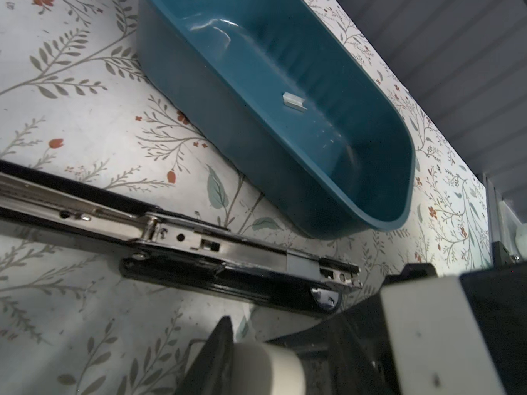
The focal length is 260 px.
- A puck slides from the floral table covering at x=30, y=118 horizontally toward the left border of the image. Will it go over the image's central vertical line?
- no
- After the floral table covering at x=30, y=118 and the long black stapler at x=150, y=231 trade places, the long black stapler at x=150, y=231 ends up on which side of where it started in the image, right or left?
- left
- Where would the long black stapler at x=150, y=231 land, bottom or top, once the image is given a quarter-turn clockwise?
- top
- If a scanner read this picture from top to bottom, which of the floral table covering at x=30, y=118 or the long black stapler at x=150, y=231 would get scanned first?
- the floral table covering
